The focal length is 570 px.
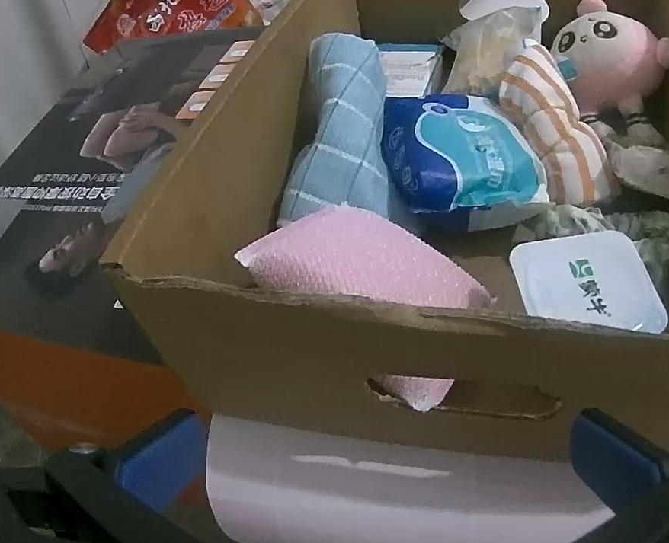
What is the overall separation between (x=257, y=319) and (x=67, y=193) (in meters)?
0.436

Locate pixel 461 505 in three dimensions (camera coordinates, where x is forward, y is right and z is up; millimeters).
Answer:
(235, 55, -104)

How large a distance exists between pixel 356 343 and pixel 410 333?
0.82 inches

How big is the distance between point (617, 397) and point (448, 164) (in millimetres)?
165

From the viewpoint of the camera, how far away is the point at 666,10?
348 mm

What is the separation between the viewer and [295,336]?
7.68 inches

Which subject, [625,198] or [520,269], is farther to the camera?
[625,198]

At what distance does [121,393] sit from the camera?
16.87 inches

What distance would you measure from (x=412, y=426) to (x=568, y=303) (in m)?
0.089

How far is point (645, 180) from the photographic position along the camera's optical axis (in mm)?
284

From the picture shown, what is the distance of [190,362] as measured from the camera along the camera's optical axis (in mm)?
231

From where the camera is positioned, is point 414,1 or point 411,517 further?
point 414,1

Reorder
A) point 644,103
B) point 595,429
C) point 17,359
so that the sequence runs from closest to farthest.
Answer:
point 595,429 < point 644,103 < point 17,359

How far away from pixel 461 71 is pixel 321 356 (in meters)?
0.285

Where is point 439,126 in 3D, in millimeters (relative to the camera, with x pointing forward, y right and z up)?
(321, 60, 85)

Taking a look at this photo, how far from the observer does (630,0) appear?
389 millimetres

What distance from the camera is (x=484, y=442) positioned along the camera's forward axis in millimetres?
236

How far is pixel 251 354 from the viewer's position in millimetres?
213

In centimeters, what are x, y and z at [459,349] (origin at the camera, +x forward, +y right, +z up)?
(17.9, 4.0, -2.5)

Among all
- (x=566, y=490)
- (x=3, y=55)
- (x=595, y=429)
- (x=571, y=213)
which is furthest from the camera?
(x=3, y=55)

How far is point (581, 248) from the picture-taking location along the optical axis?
257 mm

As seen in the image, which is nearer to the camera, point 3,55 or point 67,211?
point 67,211

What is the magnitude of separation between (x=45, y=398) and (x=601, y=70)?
1.853 feet
